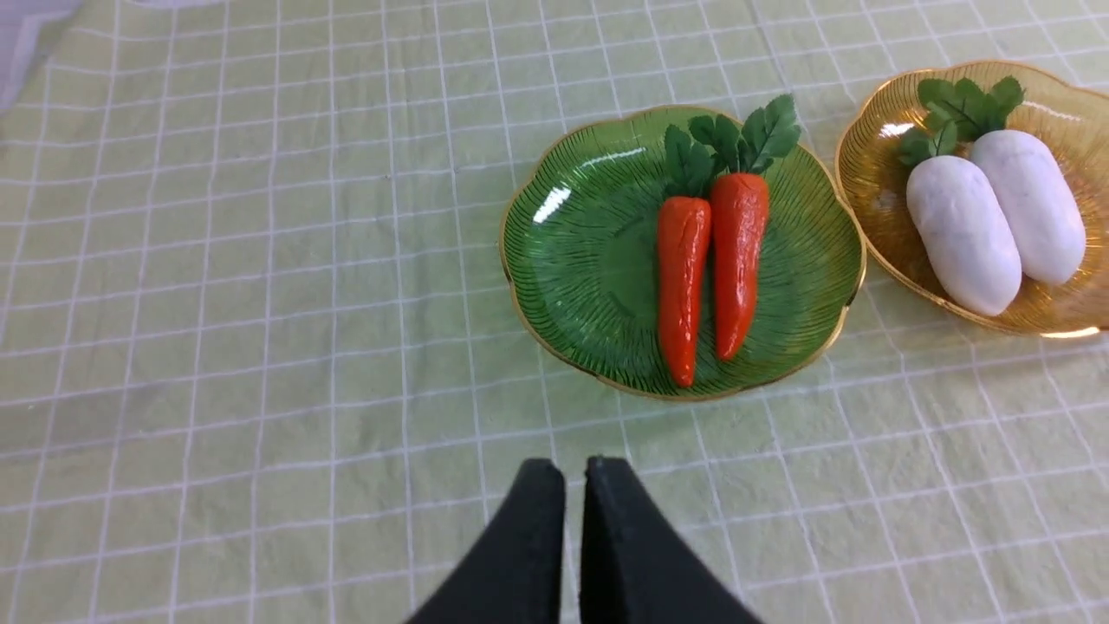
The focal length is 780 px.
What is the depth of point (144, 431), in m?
0.53
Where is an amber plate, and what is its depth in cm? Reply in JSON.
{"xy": [1060, 113], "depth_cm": 61.2}
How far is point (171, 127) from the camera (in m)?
0.66
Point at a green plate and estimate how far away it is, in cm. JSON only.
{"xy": [583, 211], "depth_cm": 59.0}
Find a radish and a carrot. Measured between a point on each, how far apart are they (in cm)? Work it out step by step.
Radish: at (1010, 154), depth ≈ 54.8 cm
Carrot: at (683, 213), depth ≈ 54.3 cm
Difference across the image ≈ 23.2 cm
Depth difference = 54.8 - 54.3 = 0.5 cm
Straight-line distance = √(difference across the image² + depth difference²) = √(23.2² + 0.5²) = 23.2 cm
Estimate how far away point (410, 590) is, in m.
0.47
